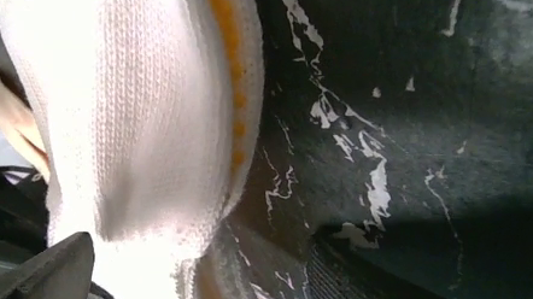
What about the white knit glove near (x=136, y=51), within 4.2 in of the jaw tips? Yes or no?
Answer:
Yes
